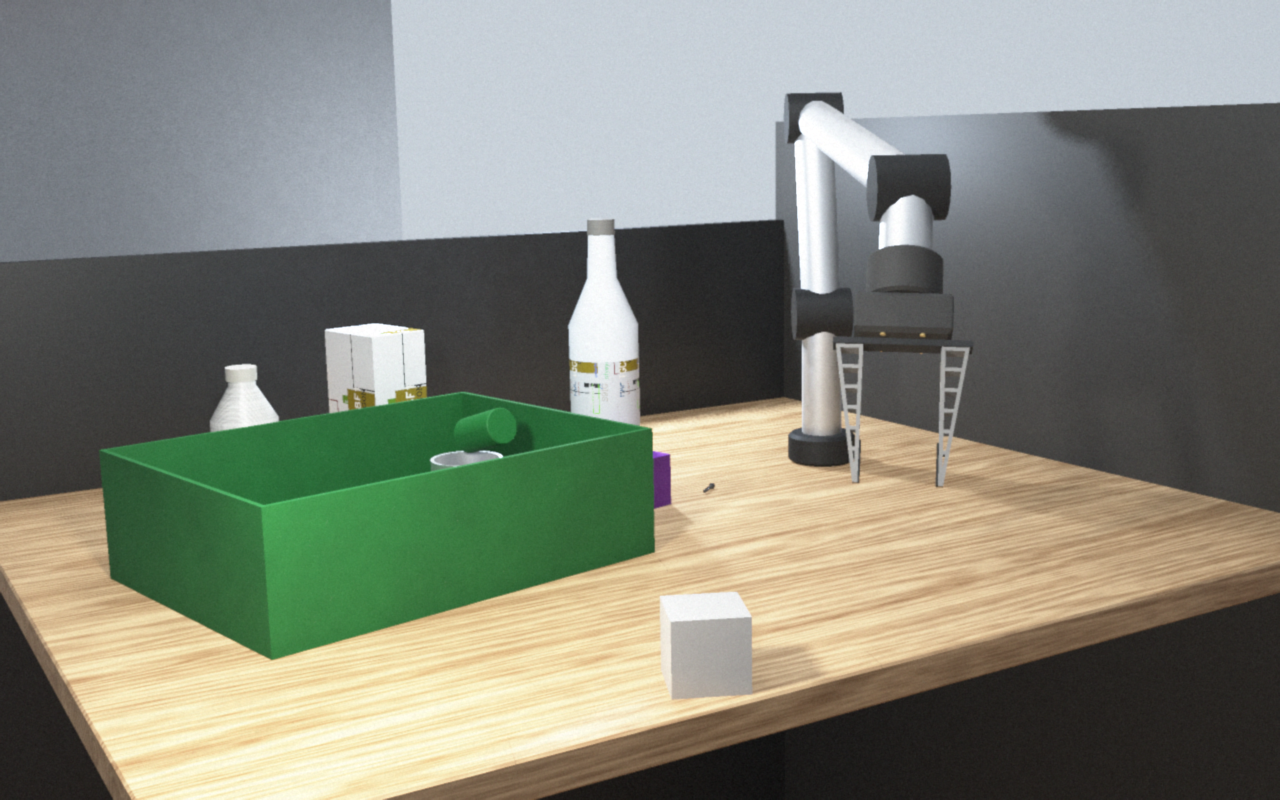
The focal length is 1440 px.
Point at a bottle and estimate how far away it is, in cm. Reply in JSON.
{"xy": [604, 337], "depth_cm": 153.8}
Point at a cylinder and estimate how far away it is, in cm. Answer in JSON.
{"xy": [485, 430], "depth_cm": 137.2}
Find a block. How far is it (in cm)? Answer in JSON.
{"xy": [706, 645], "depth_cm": 99.5}
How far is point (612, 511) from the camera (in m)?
1.314
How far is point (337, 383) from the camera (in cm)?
158.4
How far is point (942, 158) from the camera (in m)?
1.288
